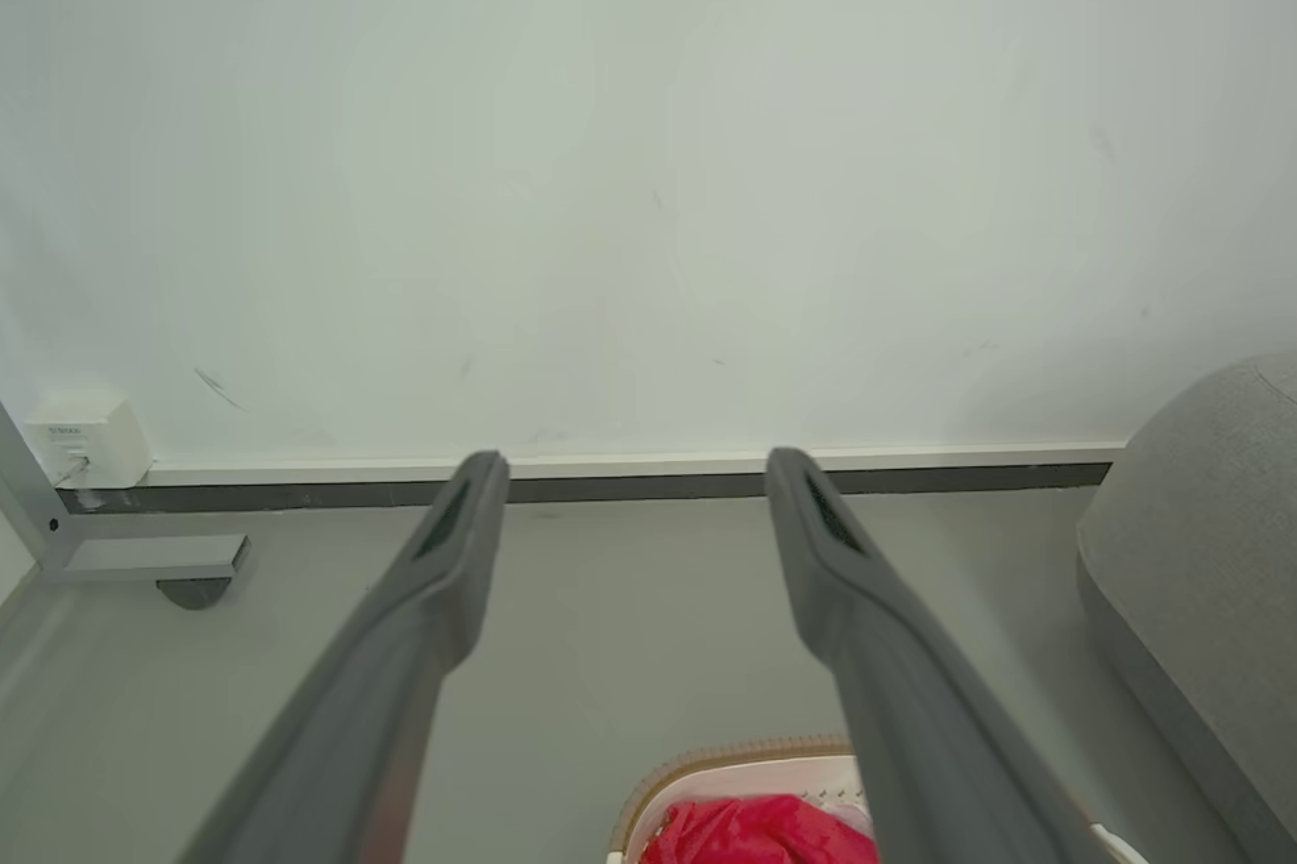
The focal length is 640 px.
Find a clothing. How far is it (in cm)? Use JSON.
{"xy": [760, 831], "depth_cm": 41.0}
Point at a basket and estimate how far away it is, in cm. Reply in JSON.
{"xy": [740, 760], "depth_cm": 40.6}
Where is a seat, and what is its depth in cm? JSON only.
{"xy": [1293, 548], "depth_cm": 41.0}
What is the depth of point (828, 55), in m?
0.550
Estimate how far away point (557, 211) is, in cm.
61.4
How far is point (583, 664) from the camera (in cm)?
63.1
